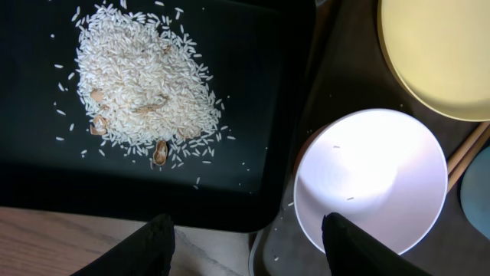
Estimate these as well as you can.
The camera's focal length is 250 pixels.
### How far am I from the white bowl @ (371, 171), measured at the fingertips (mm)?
The white bowl @ (371, 171) is 177 millimetres away.

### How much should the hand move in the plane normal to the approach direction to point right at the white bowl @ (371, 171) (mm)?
The sideways and vertical offset from the gripper's axis to the white bowl @ (371, 171) is 116 millimetres to the right and 56 millimetres down.

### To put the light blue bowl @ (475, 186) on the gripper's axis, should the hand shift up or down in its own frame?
For pointing at the light blue bowl @ (475, 186), the required vertical shift in the tool frame is down.

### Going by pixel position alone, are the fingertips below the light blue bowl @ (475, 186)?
Yes.

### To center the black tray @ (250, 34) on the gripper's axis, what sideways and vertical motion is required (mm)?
The alignment correction needed for the black tray @ (250, 34) in the gripper's own frame is 3 millimetres to the right and 59 millimetres up.

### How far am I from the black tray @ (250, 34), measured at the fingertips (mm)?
The black tray @ (250, 34) is 162 millimetres away.

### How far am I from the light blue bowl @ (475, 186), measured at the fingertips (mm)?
The light blue bowl @ (475, 186) is 249 millimetres away.

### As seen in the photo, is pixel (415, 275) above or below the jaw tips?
Pixel (415, 275) appears below the jaw tips in the photo.

